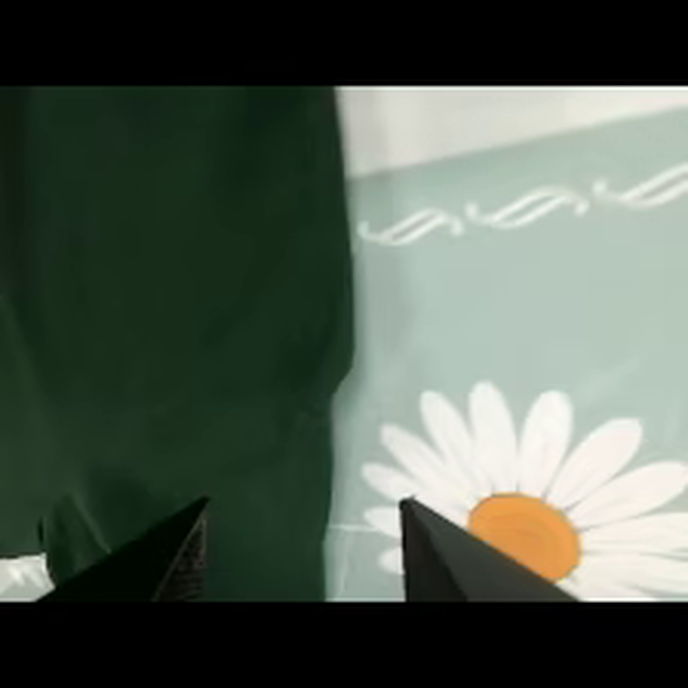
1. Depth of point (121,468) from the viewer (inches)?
14.1 inches
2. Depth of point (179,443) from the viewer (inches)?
12.8 inches
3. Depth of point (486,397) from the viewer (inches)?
9.6 inches
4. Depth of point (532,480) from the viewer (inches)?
9.7 inches
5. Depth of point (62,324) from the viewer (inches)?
13.0 inches
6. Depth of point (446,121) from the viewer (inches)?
8.3 inches
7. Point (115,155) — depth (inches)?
10.6 inches
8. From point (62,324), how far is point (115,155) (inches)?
3.7 inches
